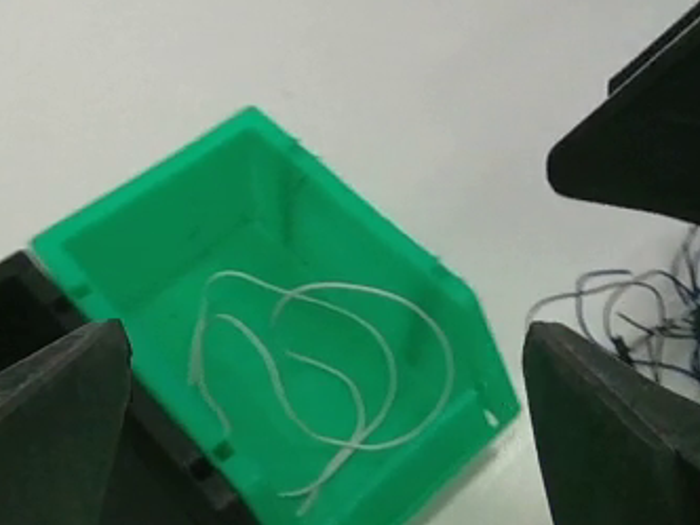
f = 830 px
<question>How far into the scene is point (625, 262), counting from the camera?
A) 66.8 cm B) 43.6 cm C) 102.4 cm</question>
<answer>B</answer>
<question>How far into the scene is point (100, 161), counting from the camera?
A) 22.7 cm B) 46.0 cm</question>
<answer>B</answer>
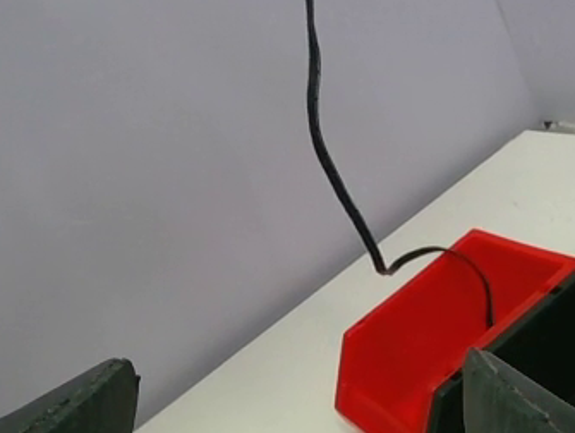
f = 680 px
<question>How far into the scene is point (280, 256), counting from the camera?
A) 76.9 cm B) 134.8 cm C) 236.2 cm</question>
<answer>A</answer>
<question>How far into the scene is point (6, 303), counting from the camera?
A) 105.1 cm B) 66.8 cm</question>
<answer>B</answer>
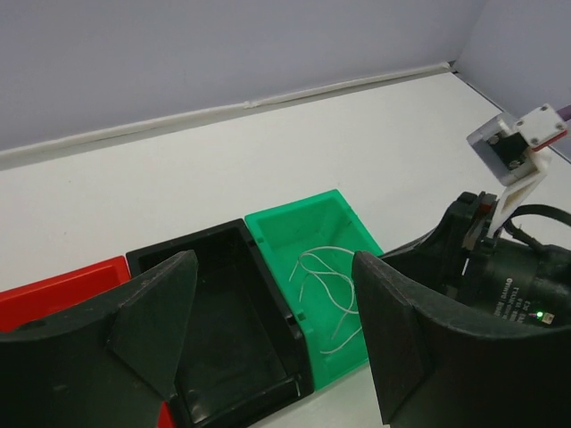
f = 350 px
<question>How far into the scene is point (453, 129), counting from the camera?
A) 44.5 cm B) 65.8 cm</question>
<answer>B</answer>
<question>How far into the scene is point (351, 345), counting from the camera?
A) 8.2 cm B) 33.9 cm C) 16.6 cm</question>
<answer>B</answer>
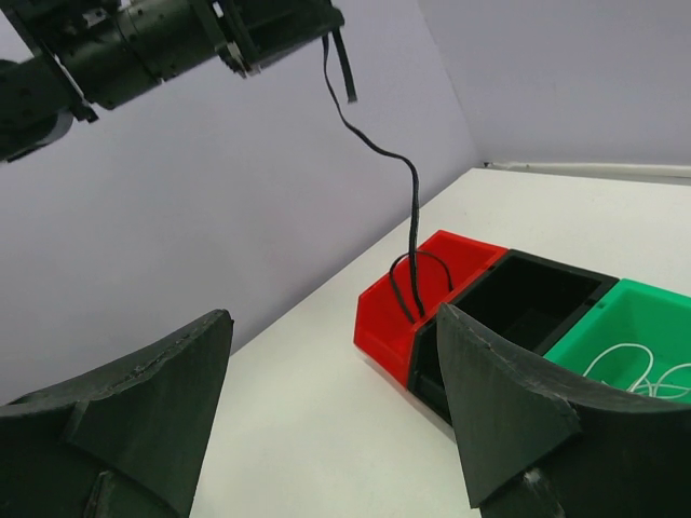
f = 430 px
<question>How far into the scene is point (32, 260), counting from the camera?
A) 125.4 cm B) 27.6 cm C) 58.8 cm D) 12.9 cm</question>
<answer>C</answer>
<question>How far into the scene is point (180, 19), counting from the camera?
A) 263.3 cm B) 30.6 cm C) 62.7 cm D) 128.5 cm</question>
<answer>B</answer>
